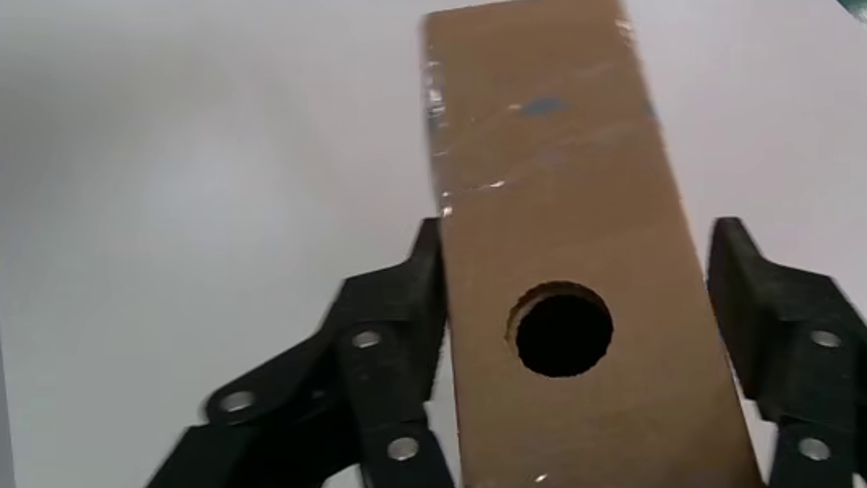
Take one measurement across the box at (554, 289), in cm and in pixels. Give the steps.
Real size ~ 4.9 cm
Endpoints: (450, 303), (701, 271)
Size in pixels = sqrt((701 - 450)**2 + (303 - 271)**2) = 253 px
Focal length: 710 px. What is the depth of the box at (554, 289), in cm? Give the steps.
Depth = focal length * real size / size in pixels = 710 * 4.9 / 253 = 13.8 cm
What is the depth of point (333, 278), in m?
0.407
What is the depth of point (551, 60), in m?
0.165
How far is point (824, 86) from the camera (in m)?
0.456
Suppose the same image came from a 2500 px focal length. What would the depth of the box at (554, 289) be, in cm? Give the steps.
Depth = focal length * real size / size in pixels = 2500 * 4.9 / 253 = 48.4 cm
